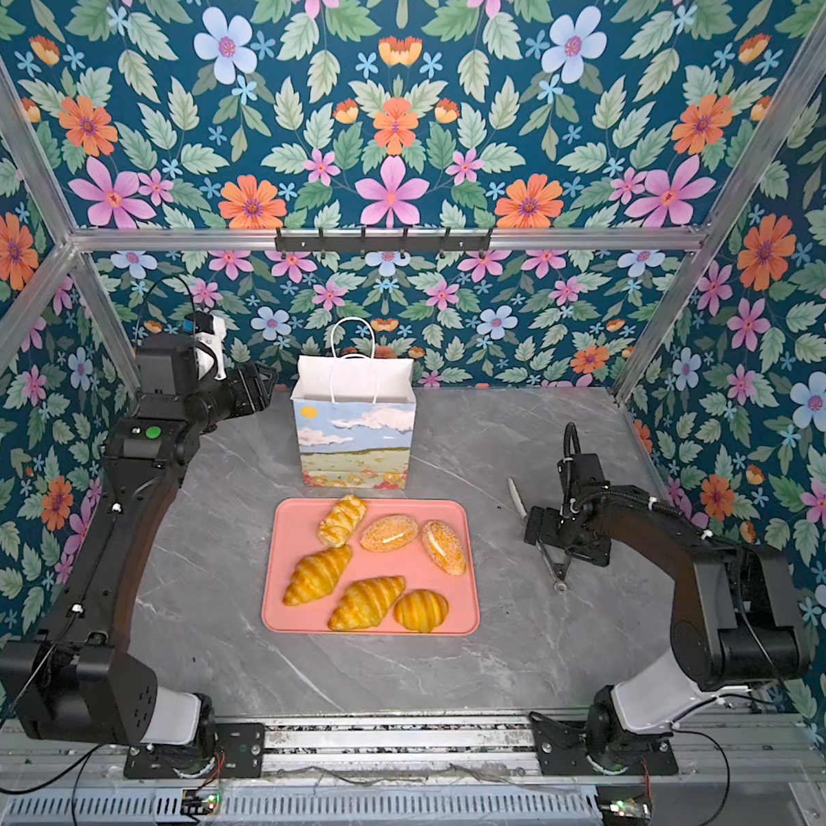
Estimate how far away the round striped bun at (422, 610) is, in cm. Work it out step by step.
Real size ~ 8.9 cm
Edge pixels: (398, 598), (445, 621)
Size in pixels = sqrt((445 - 398)**2 + (621 - 598)**2) = 52 px
Focal length ~ 500 px
Distance = focal length * real size / size in pixels = 500 * 8.9 / 52 = 85.6 cm
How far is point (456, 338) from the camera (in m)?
1.156
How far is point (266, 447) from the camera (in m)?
1.134
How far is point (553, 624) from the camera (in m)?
0.880
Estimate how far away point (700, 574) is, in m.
0.478
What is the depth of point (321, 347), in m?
1.177
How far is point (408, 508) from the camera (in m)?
1.017
